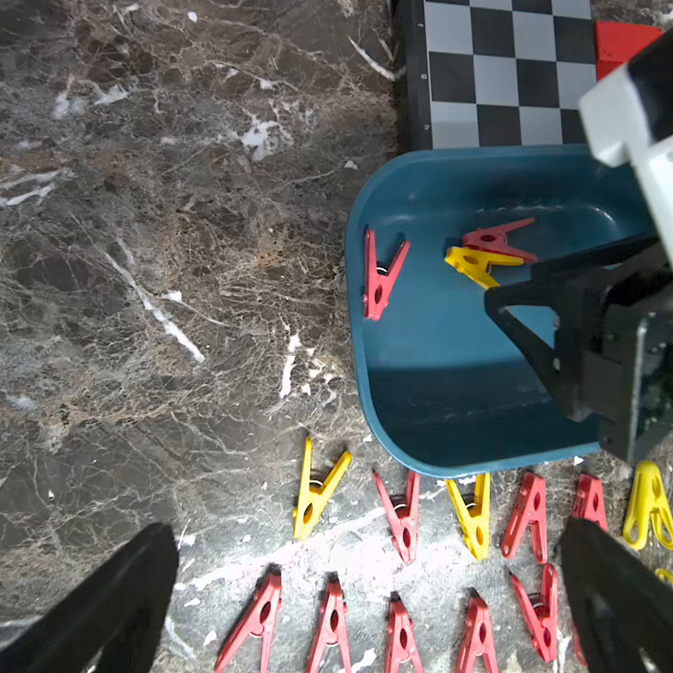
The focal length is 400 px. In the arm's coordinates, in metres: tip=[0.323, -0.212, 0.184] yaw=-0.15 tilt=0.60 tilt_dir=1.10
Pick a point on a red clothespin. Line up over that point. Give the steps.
Red clothespin: pixel (488, 239)
Spot straight below the gripper: (308, 423)
Error right in the picture ≈ 0.125 m
Error up in the picture ≈ 0.117 m
Picture right, in the arm's axes = (cos(yaw), sin(yaw)) = (cos(-0.15), sin(-0.15)) = (0.989, -0.149)
Picture up, in the arm's axes = (-sin(yaw), cos(yaw)) = (0.149, 0.989)
Move = error right × picture right + error up × picture up = 0.125 × (0.989, -0.149) + 0.117 × (0.149, 0.989) = (0.141, 0.097) m
Target = tip + move = (0.323, -0.212) + (0.141, 0.097) = (0.464, -0.115) m
Distance to move = √(0.141² + 0.097²) = 0.171 m
Lined up already (within 0.02 m)? 0.171 ≥ 0.02, so no
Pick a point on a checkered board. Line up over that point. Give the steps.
Checkered board: pixel (500, 47)
Spot straight below the gripper: (308, 423)
Error right in the picture ≈ 0.125 m
Error up in the picture ≈ 0.236 m
Picture right, in the arm's axes = (cos(yaw), sin(yaw)) = (cos(-0.15), sin(-0.15)) = (0.989, -0.149)
Picture up, in the arm's axes = (-sin(yaw), cos(yaw)) = (0.149, 0.989)
Move = error right × picture right + error up × picture up = 0.125 × (0.989, -0.149) + 0.236 × (0.149, 0.989) = (0.159, 0.215) m
Target = tip + move = (0.323, -0.212) + (0.159, 0.215) = (0.482, 0.003) m
Distance to move = √(0.159² + 0.215²) = 0.267 m
Lined up already (within 0.02 m)? 0.267 ≥ 0.02, so no
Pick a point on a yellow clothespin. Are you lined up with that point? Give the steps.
Yellow clothespin: pixel (312, 498)
Spot straight below the gripper: (308, 423)
Error right in the picture ≈ 0.001 m
Error up in the picture ≈ -0.041 m
Picture right, in the arm's axes = (cos(yaw), sin(yaw)) = (cos(-0.15), sin(-0.15)) = (0.989, -0.149)
Picture up, in the arm's axes = (-sin(yaw), cos(yaw)) = (0.149, 0.989)
Move = error right × picture right + error up × picture up = 0.001 × (0.989, -0.149) + (-0.041) × (0.149, 0.989) = (-0.005, -0.041) m
Target = tip + move = (0.323, -0.212) + (-0.005, -0.041) = (0.318, -0.253) m
Distance to move = √((-0.005)² + (-0.041)²) = 0.041 m
Lined up (within 0.02 m)? 0.041 ≥ 0.02, so no
